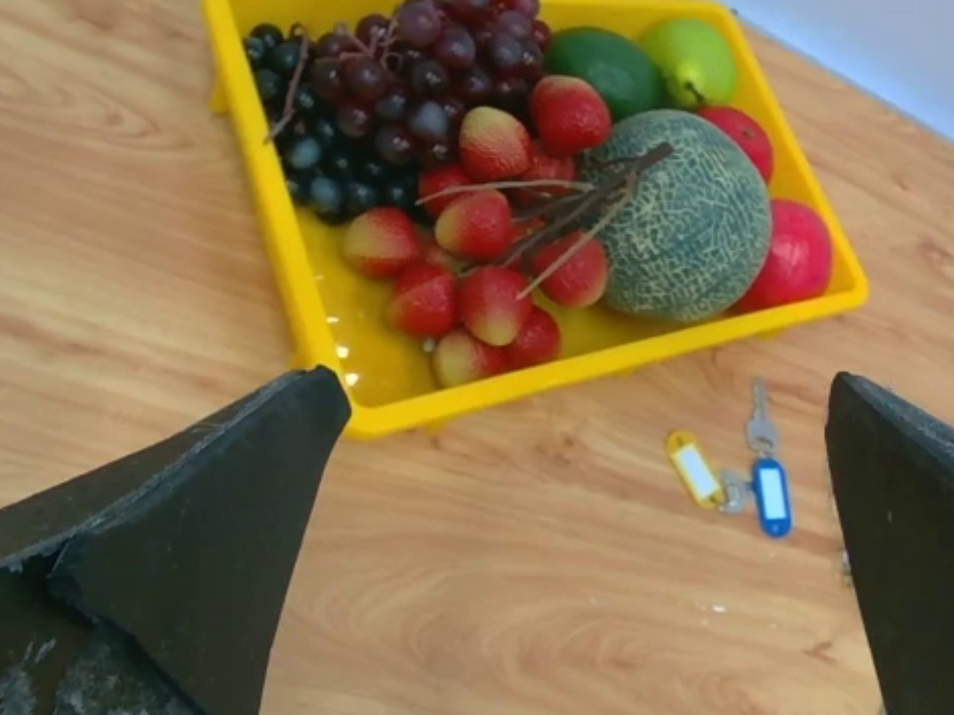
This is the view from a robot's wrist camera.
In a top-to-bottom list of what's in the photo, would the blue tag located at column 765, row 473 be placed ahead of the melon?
no
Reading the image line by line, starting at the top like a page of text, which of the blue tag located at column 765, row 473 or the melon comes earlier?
the melon
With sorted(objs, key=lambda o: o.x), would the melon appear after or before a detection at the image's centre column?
after
